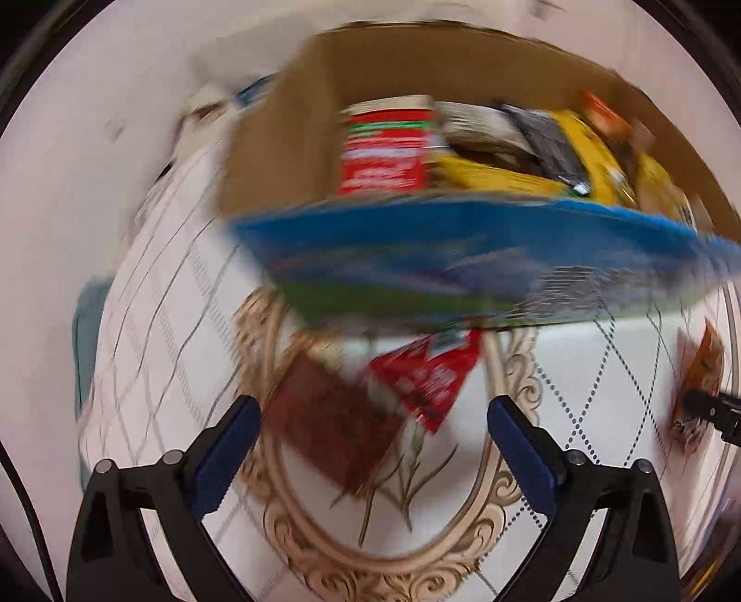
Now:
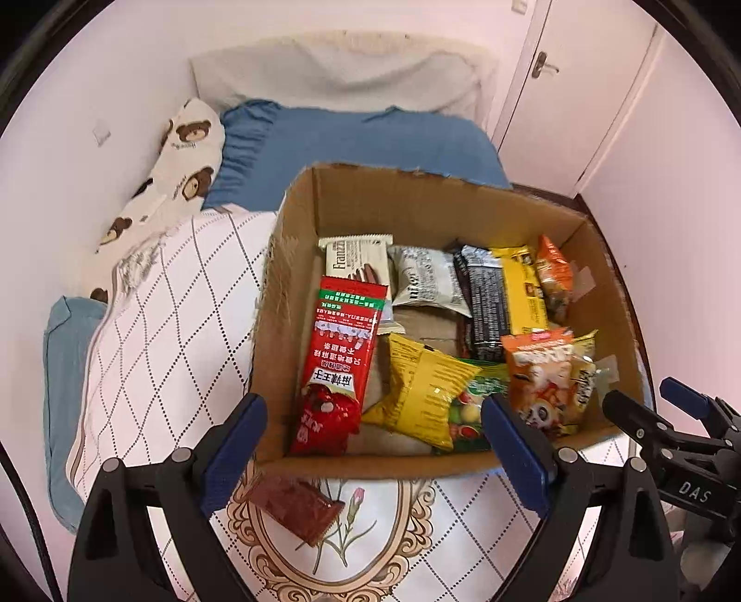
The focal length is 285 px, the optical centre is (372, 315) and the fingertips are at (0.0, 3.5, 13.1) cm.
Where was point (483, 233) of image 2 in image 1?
[523, 91]
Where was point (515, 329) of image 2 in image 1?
[587, 163]
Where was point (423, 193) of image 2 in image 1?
[450, 45]
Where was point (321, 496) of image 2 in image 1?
[370, 407]
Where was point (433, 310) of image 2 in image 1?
[489, 147]
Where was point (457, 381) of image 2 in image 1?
[542, 191]
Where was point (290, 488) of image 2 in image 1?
[322, 394]
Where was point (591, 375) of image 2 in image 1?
[688, 213]
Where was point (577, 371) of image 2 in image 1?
[673, 201]
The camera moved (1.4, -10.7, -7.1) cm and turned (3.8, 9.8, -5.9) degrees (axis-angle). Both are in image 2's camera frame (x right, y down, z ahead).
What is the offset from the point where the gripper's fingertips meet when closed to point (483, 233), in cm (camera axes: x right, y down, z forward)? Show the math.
In image 1: (523, 91)
Lens distortion: too large to triangulate
Depth ~ 30.6 cm
Right of the camera ~ 13.0 cm
Down from the camera ~ -9.7 cm
Offset = (right, down, depth) - fingertips = (13.0, -9.7, 30.6) - (0.0, 3.5, 13.1) = (13.0, -13.2, 17.5) cm
Between the fingers? no
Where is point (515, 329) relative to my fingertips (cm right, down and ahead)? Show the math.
In image 1: (587, 163)
Lens distortion: too large to triangulate
Depth ~ 26.1 cm
Right of the camera ~ 14.4 cm
Down from the camera ~ 1.4 cm
Offset = (right, down, depth) - fingertips = (14.4, 1.4, 26.1) - (0.0, 3.5, 13.1) = (14.4, -2.1, 13.0) cm
Between the fingers? no
